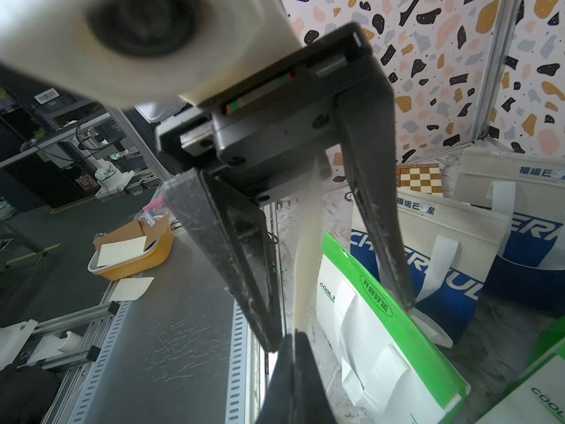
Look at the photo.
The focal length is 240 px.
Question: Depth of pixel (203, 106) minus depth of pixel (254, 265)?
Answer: -1 in.

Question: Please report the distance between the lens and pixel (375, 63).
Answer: 3 in.

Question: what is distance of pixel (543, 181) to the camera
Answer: 12 in.

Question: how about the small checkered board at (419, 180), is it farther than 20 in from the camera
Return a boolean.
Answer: True

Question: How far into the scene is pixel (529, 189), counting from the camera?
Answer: 12 in.

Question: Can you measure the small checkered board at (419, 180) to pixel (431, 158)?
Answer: 7 in.

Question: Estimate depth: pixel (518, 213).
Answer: 13 in.

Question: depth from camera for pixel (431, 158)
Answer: 30 in.

